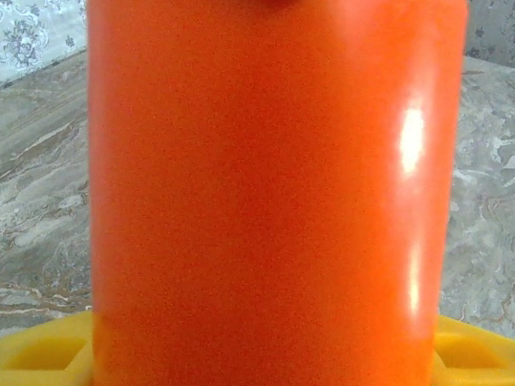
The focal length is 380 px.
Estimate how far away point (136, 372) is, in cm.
5.3
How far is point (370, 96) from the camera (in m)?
0.045
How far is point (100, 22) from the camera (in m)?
0.052
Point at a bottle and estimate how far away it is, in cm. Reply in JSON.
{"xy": [272, 197], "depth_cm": 4.6}
